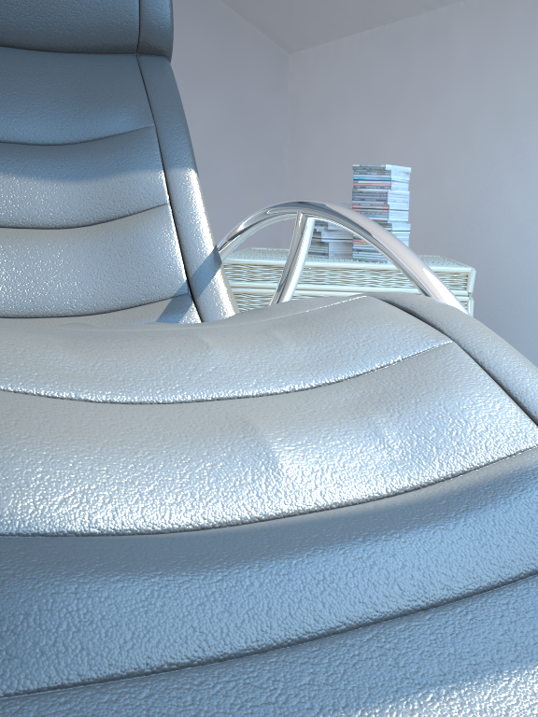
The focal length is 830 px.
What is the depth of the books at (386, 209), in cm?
258.1
